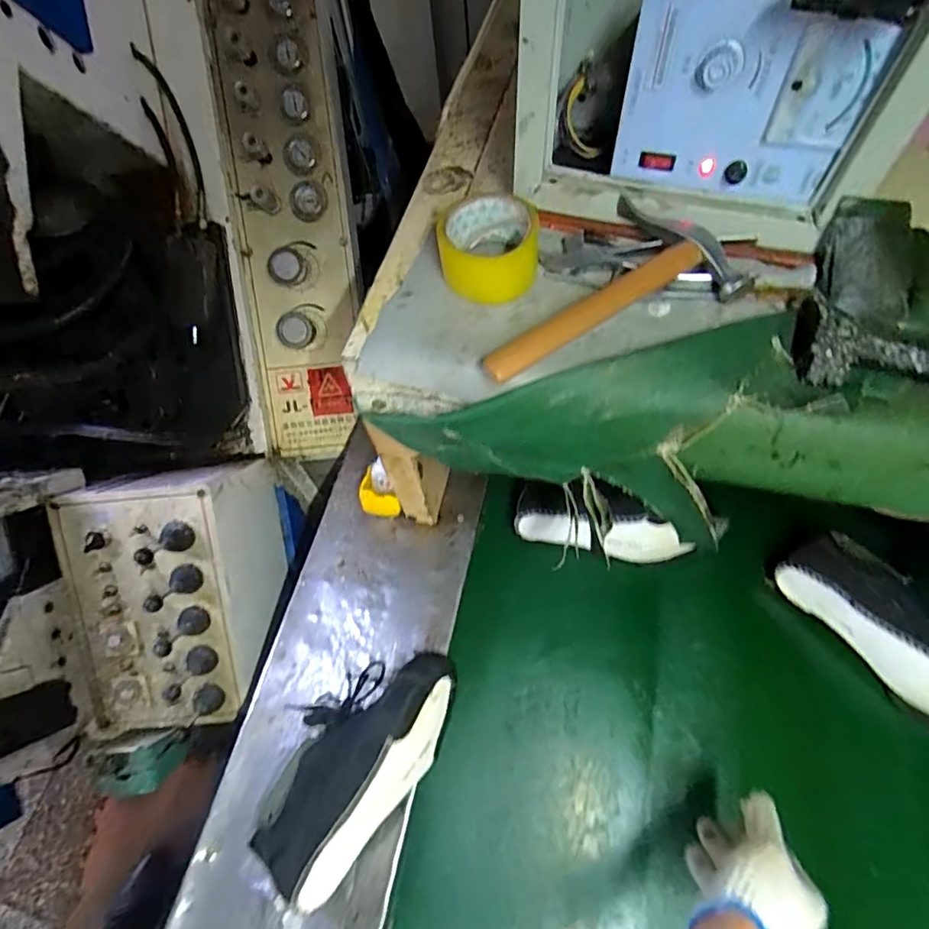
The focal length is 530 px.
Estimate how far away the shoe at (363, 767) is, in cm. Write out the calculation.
Edge pixels: (446, 655), (273, 881)
Physical span across the view ≈ 31.7 cm
Apparent span = √((446 − 273)² + (881 − 655)²) = 285 px
Distance = focal length × physical span ÷ apparent span = 530 × 31.7 ÷ 285 = 59.0 cm
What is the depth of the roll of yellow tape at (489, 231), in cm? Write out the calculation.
Edge pixels: (487, 195), (487, 305)
Physical span across the view ≈ 10.2 cm
Apparent span = 305 − 195 = 110 px
Distance = focal length × physical span ÷ apparent span = 530 × 10.2 ÷ 110 = 49.1 cm
